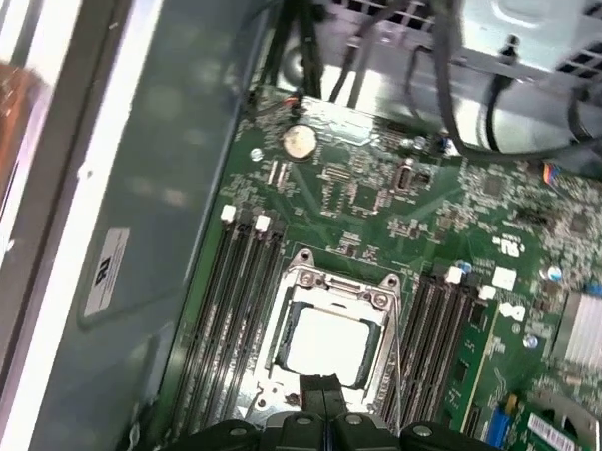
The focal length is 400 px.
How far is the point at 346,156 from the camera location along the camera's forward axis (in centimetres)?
24.6

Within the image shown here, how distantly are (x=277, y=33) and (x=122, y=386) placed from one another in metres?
0.229

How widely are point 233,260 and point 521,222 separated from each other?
18.0 centimetres

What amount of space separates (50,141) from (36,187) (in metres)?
0.011

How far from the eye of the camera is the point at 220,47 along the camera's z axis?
0.601 feet

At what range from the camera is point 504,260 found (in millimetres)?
244

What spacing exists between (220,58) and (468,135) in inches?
6.53

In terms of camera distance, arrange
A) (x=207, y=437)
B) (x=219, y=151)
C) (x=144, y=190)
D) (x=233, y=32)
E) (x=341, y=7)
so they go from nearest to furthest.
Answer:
(x=207, y=437) → (x=144, y=190) → (x=233, y=32) → (x=219, y=151) → (x=341, y=7)

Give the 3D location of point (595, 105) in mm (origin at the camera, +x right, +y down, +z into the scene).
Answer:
(195, -80, 264)

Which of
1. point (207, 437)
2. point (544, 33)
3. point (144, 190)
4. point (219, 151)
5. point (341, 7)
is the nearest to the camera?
point (207, 437)

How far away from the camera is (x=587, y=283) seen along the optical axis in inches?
9.59

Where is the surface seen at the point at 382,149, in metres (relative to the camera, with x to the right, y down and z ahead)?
(0.051, -0.047, 0.246)

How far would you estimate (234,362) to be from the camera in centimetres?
23.9

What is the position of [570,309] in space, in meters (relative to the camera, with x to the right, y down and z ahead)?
(0.163, 0.051, 0.238)

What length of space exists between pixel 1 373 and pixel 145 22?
0.299 feet

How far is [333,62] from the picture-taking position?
0.265 metres

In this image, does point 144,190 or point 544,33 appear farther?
point 544,33

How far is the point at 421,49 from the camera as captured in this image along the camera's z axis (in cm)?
26.0

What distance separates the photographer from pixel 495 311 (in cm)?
21.1

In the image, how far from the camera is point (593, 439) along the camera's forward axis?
0.175 m

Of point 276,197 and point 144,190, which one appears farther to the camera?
point 276,197

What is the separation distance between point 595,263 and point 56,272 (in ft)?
0.935

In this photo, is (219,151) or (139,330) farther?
(219,151)
